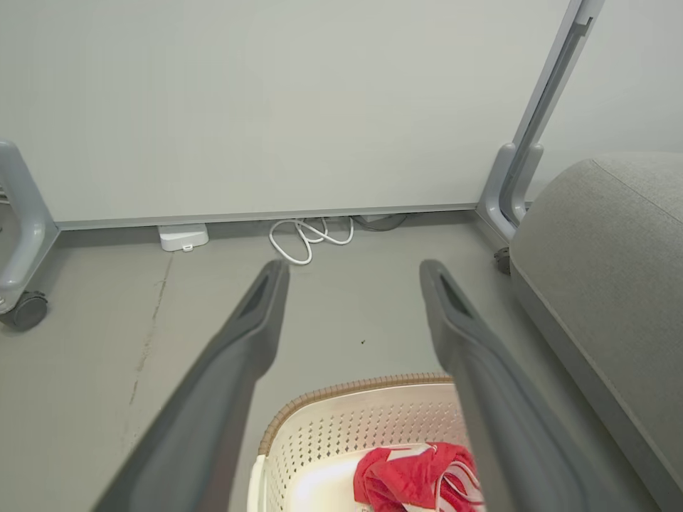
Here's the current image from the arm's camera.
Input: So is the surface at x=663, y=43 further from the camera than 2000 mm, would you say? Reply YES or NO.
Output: NO
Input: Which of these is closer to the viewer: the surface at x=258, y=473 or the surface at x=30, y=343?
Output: the surface at x=258, y=473
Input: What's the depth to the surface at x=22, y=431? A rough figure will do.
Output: about 468 mm
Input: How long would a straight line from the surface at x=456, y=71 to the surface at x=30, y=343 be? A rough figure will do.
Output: about 854 mm
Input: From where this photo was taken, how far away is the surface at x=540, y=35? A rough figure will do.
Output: about 597 mm
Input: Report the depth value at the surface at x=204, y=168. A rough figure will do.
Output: about 651 mm
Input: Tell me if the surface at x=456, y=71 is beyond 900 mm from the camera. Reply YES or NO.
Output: NO
